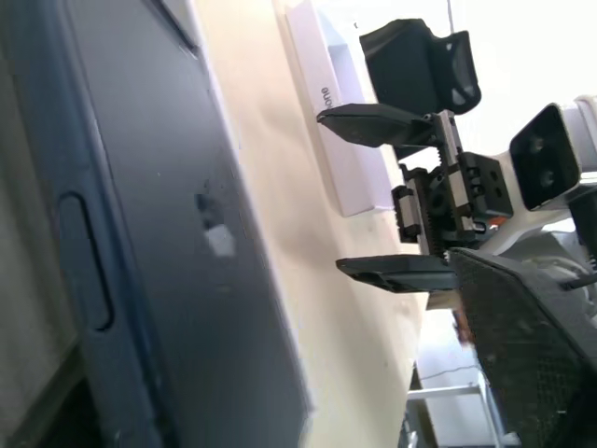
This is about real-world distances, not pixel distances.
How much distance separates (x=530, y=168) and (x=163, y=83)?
0.17 m

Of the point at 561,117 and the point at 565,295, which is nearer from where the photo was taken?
the point at 565,295

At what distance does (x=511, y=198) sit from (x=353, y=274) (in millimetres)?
98

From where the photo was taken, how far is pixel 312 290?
0.22 metres

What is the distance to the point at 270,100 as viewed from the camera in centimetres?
25.8

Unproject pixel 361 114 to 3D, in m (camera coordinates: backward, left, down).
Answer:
(-0.201, -0.034, -0.061)

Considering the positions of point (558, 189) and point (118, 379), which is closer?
point (118, 379)

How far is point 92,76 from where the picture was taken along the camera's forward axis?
0.07 m

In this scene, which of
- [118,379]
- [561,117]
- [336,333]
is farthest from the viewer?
[336,333]

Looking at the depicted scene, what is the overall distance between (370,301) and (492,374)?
23.3cm

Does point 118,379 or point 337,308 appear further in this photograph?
point 337,308

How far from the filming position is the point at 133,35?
0.322 feet

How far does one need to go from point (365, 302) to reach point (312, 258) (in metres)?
0.08

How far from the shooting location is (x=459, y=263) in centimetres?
9.8

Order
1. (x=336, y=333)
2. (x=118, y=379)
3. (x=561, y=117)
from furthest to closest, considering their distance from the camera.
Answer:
1. (x=336, y=333)
2. (x=561, y=117)
3. (x=118, y=379)

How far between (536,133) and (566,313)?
14.3 centimetres

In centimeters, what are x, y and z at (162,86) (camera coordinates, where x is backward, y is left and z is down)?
(-10.8, 4.0, -4.1)

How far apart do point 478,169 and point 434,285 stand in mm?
67

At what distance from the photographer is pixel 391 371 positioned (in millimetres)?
304

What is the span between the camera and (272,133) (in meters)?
0.24

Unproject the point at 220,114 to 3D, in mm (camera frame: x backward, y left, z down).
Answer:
(-173, 37, -53)

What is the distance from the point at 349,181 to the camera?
0.32 meters

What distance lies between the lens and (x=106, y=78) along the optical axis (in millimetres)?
72
